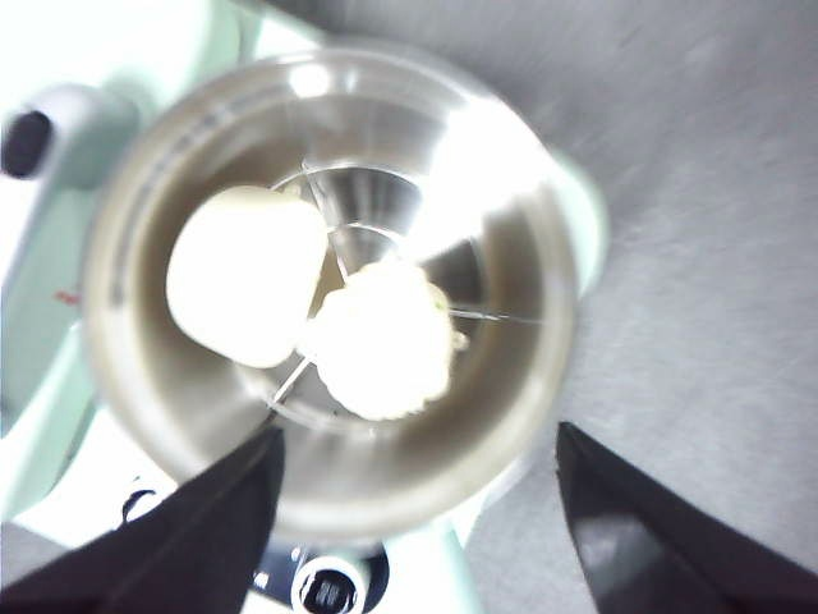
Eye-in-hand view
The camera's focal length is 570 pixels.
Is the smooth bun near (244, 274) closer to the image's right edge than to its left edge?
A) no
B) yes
A
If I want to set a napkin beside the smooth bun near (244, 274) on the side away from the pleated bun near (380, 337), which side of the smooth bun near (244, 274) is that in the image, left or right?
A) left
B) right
A
